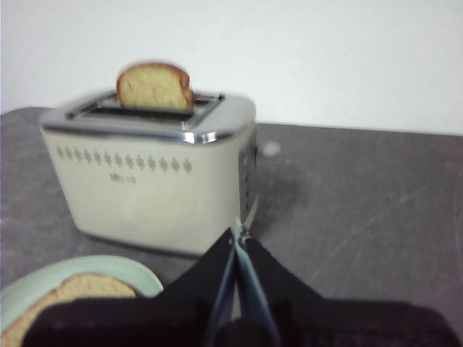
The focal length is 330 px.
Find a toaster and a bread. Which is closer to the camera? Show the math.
Toaster: at (160, 178), depth: about 35.4 cm
Bread: at (148, 84), depth: about 39.8 cm
Compare the depths: 35.4 < 39.8
Answer: toaster
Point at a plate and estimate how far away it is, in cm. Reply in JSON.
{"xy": [30, 288], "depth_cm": 37.7}
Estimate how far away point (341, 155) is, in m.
0.647
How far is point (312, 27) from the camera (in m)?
0.685
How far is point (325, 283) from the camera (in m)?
0.378
